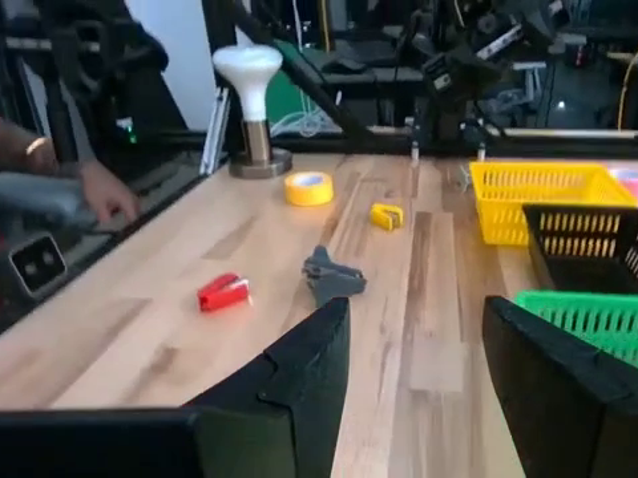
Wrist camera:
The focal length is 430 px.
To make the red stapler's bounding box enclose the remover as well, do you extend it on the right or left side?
right
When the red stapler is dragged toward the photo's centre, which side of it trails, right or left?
left
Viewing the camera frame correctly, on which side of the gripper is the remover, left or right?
left
